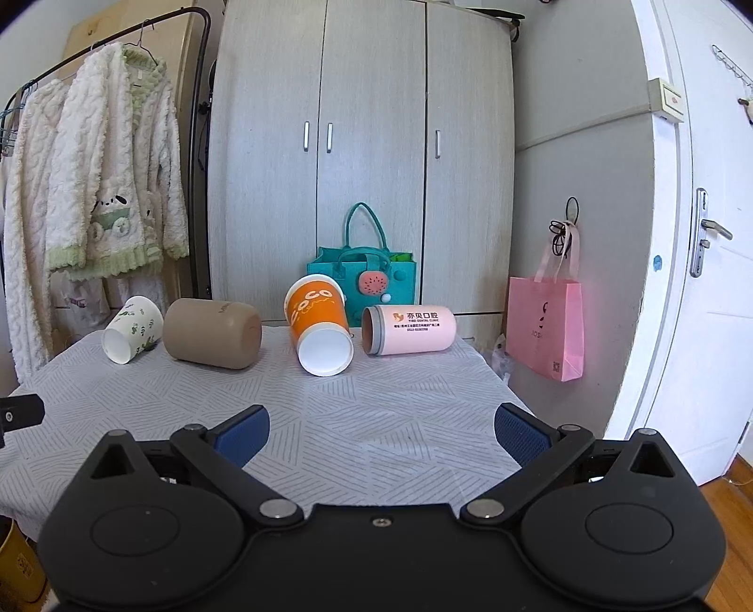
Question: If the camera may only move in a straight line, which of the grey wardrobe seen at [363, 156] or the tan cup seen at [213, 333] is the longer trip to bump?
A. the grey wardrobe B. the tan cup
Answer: A

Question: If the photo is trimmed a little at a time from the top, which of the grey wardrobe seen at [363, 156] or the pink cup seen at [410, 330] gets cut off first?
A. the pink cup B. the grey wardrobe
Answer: B

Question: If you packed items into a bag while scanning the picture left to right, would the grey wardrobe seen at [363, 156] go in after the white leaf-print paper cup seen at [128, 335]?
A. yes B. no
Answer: A

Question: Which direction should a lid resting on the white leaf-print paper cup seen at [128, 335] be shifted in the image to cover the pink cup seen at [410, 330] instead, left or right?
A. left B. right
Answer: B

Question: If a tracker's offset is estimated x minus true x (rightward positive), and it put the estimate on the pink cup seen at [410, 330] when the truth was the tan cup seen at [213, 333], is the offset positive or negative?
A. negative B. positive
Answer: B

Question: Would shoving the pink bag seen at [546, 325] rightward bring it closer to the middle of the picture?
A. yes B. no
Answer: B

